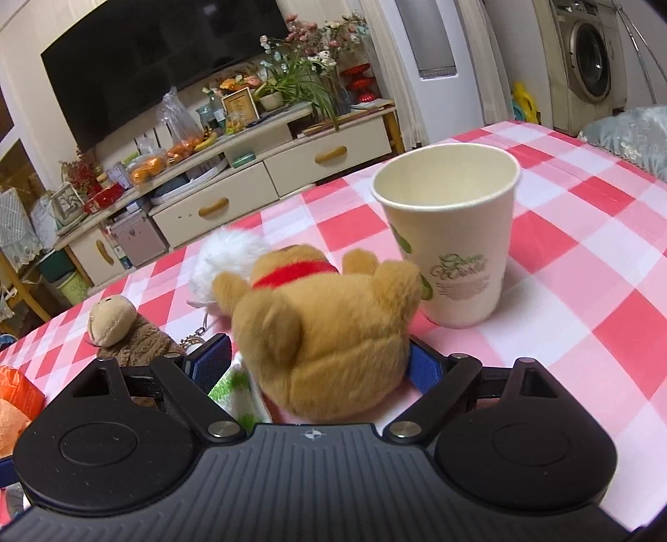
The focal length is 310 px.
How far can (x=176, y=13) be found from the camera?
0.923 m

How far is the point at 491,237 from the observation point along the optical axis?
0.115m

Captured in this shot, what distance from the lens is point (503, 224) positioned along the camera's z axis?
0.115m

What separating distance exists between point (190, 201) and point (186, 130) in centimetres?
28.7

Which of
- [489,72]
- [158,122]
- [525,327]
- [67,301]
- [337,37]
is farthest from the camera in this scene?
[67,301]

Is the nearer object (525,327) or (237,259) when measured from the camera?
(525,327)

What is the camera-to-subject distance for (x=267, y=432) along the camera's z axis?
5.7 cm

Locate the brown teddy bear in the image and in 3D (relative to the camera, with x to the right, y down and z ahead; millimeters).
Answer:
(329, 334), at (6, 25, 118)

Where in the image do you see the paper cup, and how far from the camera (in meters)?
(450, 234), 0.114 meters

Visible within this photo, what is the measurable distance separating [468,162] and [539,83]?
1549 mm

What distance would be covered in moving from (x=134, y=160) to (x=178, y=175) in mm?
219

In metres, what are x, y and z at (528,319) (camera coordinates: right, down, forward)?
(0.119, 0.029, 0.144)

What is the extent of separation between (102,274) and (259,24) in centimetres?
133.2

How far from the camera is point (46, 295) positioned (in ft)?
4.491

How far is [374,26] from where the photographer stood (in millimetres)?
929

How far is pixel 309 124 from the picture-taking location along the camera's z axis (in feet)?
3.846

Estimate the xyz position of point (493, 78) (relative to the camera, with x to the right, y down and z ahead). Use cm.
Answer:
(67.6, -71.2, 88.9)

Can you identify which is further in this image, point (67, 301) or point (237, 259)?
point (67, 301)

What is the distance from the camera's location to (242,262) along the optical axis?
0.229 metres
